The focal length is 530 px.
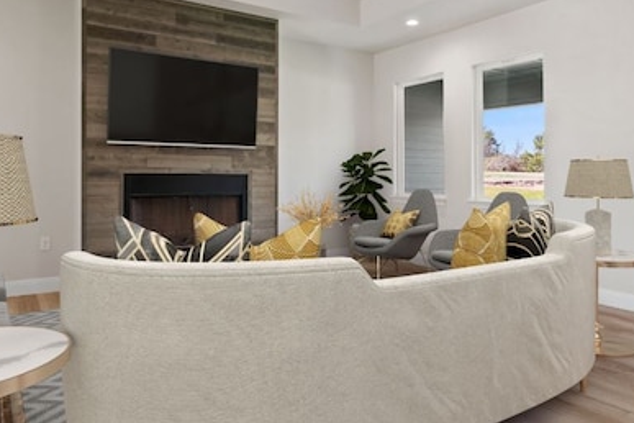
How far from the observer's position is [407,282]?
1790 millimetres

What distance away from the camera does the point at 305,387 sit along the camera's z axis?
1.63m

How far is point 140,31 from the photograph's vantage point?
4729 millimetres

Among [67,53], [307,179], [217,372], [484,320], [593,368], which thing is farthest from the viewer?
[307,179]

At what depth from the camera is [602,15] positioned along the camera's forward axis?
4.23m

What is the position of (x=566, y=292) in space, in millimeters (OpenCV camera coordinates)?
(1102, 356, 2334)

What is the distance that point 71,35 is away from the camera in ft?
16.6

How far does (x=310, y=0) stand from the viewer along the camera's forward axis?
17.2 ft

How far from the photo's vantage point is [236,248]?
1.91 metres

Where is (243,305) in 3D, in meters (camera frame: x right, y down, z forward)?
(-0.21, 0.26, 1.54)

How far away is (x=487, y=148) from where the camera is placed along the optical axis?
5.62 m

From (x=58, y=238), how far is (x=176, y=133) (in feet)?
4.76

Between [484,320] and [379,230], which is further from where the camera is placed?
[379,230]

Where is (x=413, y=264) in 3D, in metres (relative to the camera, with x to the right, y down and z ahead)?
(1.17, 0.63, 6.41)

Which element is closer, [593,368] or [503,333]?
[503,333]

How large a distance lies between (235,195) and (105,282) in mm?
3920

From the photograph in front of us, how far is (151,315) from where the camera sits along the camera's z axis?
1533 mm

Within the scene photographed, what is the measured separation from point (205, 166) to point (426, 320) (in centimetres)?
384

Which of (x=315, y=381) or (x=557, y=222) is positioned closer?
(x=315, y=381)

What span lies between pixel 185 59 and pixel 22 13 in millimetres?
1473

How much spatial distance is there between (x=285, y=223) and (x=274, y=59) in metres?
1.88

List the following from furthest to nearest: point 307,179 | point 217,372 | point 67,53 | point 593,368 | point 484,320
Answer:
point 307,179
point 67,53
point 593,368
point 484,320
point 217,372

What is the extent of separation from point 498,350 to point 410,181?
15.5ft
